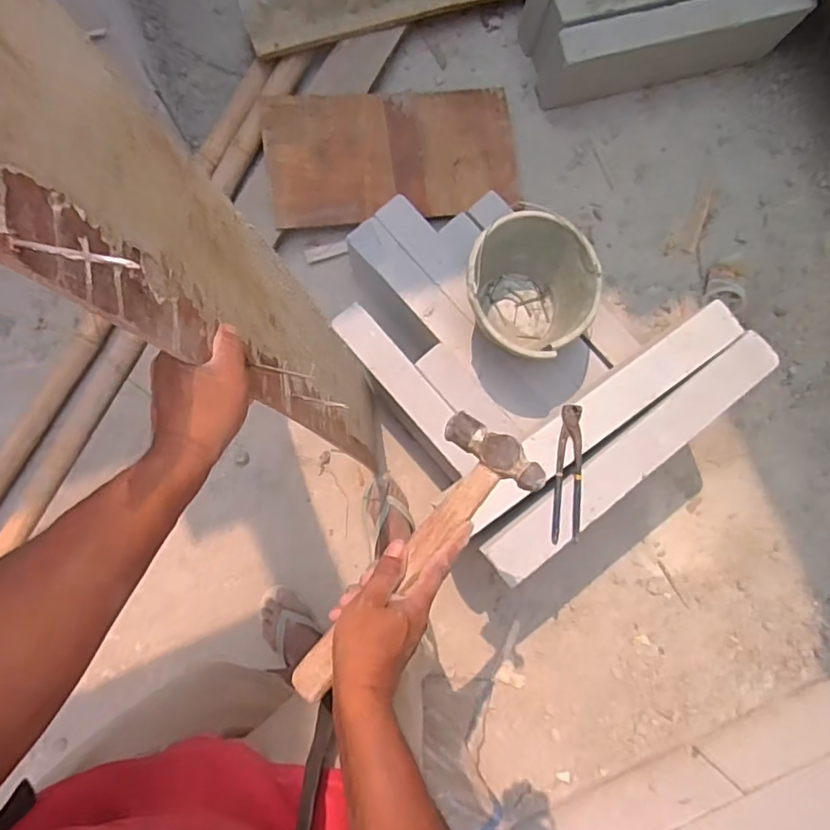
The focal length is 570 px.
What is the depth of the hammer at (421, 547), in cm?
52.8
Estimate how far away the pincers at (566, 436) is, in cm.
90.4
